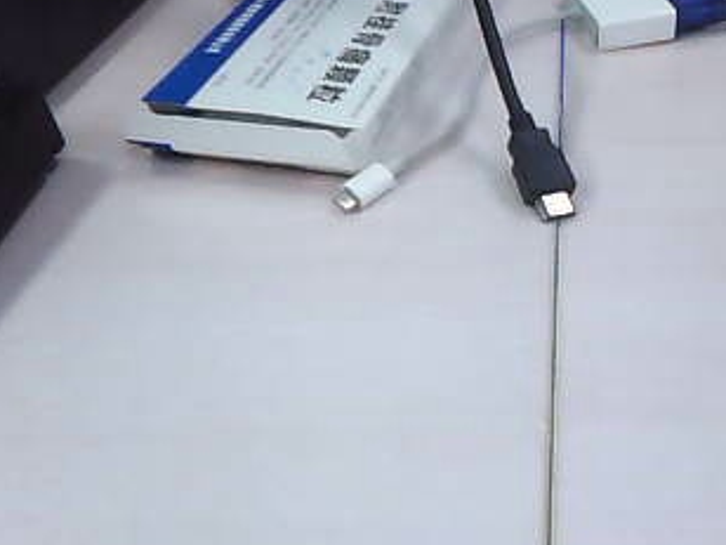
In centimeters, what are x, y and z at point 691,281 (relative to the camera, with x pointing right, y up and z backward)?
(11.3, -0.3, -35.9)

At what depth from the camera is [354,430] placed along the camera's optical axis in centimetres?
31.7

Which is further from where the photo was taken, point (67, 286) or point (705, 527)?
point (67, 286)

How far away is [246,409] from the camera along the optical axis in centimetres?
32.7

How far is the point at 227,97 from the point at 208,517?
19.9cm

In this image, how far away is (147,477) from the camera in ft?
1.014

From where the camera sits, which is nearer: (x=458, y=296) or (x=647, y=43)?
(x=458, y=296)

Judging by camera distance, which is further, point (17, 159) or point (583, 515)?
point (17, 159)

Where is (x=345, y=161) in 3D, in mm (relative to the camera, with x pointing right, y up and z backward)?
(-7, 43, -417)

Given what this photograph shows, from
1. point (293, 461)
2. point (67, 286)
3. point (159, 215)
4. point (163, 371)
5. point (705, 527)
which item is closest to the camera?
point (705, 527)

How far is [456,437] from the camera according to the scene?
0.310 meters

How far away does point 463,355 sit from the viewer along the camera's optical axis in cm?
33.9

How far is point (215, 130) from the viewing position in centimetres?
43.1

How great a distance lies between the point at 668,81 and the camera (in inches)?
18.63

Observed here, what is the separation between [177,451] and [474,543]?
9.3 centimetres

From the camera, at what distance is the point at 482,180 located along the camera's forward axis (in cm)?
41.9

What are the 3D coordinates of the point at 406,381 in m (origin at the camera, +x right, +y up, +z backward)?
(0.014, -0.034, -0.332)

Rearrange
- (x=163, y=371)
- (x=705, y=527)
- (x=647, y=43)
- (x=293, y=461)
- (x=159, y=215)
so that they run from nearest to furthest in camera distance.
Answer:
(x=705, y=527)
(x=293, y=461)
(x=163, y=371)
(x=159, y=215)
(x=647, y=43)

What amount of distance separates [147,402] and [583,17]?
0.985 feet

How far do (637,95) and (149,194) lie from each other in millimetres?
212

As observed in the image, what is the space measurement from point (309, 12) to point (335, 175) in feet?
0.354

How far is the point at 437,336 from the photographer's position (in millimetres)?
347
